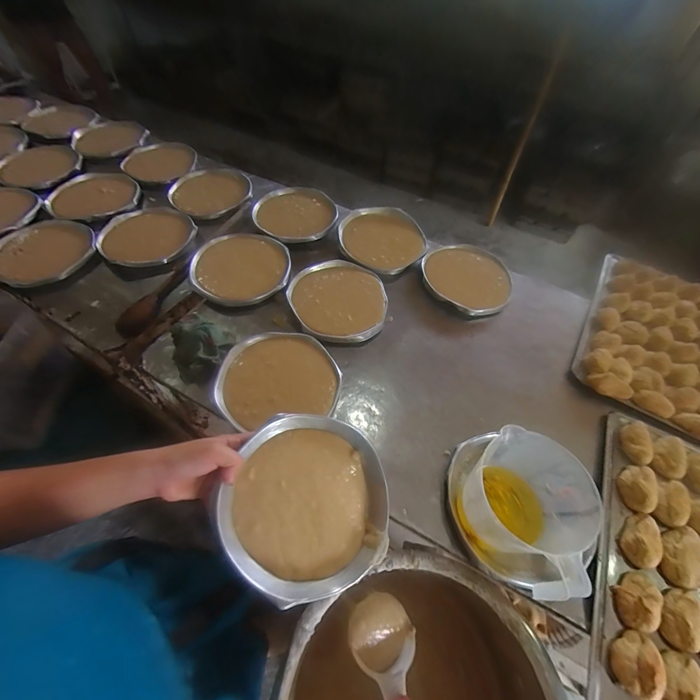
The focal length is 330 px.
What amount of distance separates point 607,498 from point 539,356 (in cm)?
25.4

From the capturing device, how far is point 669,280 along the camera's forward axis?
2.513 ft

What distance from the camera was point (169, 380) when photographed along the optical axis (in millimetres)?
552

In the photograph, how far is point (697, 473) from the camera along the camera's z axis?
0.51 m

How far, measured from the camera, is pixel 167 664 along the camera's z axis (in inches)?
12.29

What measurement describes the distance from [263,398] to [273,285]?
0.25m

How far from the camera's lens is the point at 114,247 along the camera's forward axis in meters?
0.80

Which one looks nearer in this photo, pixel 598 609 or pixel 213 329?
pixel 598 609

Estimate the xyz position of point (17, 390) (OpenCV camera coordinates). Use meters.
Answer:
(-0.717, 0.088, 0.714)

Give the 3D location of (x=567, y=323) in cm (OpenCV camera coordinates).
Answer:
(45.0, -5.5, 68.8)

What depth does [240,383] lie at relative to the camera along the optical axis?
21.03 inches

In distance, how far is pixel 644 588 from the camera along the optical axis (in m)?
0.41

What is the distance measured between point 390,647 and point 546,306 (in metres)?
0.66

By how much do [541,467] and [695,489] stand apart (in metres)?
0.29

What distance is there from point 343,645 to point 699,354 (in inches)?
33.30

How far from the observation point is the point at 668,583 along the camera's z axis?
1.426ft

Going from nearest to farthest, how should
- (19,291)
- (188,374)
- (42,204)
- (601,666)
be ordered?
(601,666), (188,374), (19,291), (42,204)

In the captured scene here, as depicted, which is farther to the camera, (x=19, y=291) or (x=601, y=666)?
(x=19, y=291)

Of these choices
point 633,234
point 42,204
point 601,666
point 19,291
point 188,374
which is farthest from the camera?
point 633,234

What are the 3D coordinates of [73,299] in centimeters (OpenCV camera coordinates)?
(-55.1, -10.0, 66.1)

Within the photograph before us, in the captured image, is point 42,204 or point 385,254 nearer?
point 385,254

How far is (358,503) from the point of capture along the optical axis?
42.0 cm

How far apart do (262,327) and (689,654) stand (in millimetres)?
733
